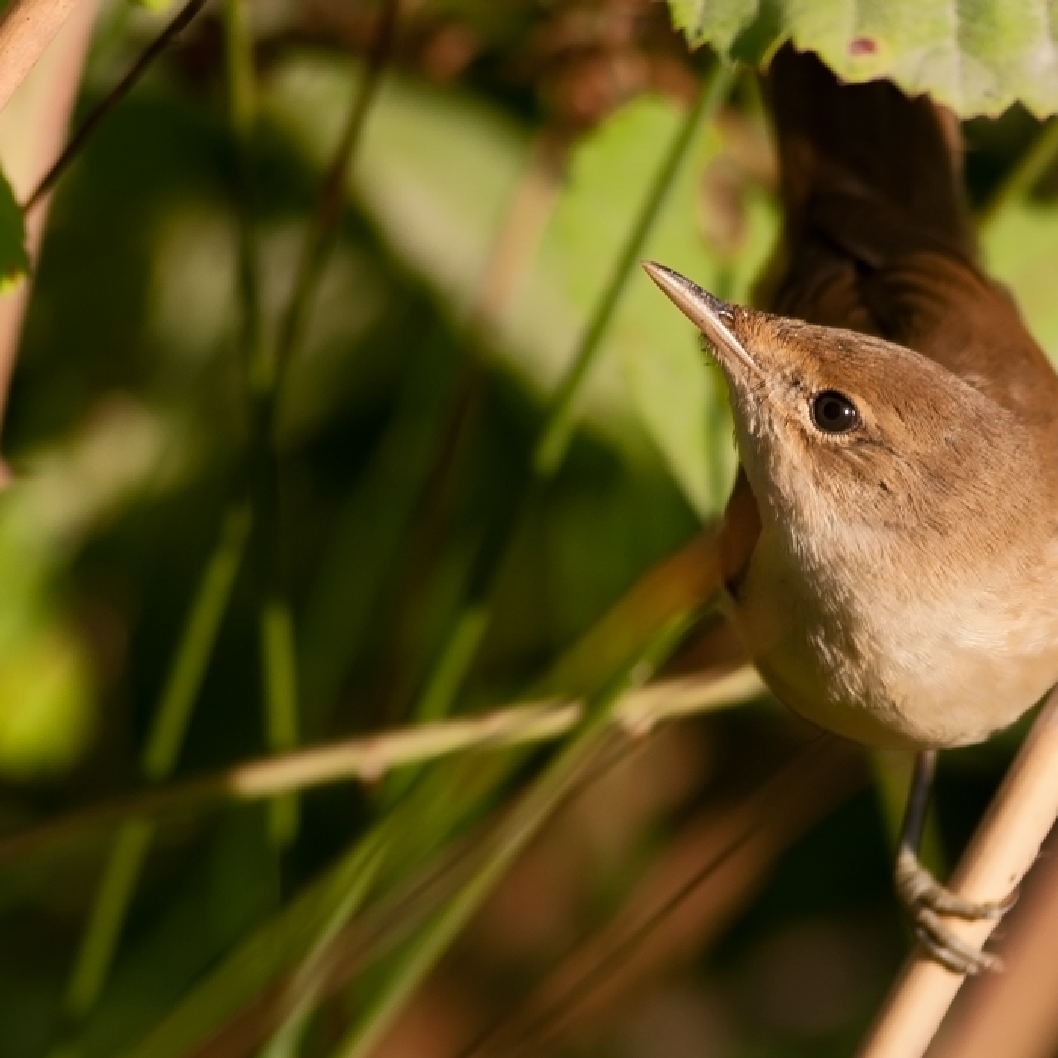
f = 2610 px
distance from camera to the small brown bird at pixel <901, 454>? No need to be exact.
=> 28 cm
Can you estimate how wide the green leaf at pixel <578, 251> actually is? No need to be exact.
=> 4 cm
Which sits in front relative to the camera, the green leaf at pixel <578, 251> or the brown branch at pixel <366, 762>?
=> the brown branch
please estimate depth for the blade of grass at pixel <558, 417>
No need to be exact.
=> 29 cm
